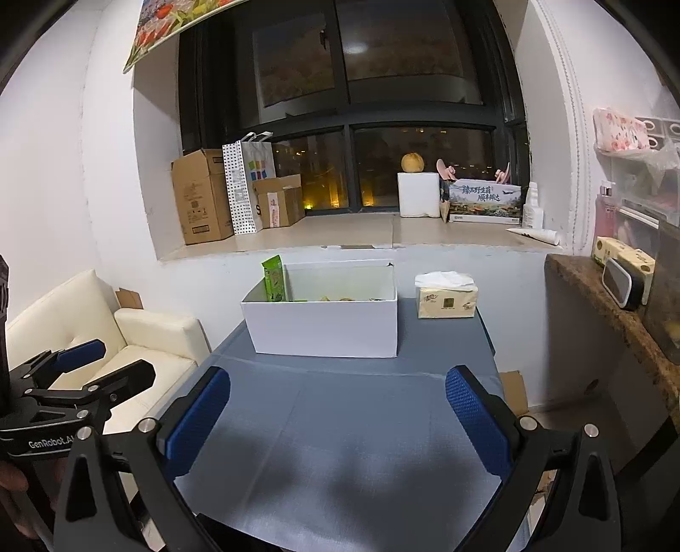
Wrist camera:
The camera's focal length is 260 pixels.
camera distance the surface at 420,189 minus the surface at 445,452: 0.637 meters
the surface at 442,481 to the surface at 316,86 dist: 1.454 meters
camera range to the surface at 442,481: 0.235 meters
the surface at 157,131 z distance from camera: 0.755 meters
the surface at 316,86 distance from viewpoint: 0.975 meters
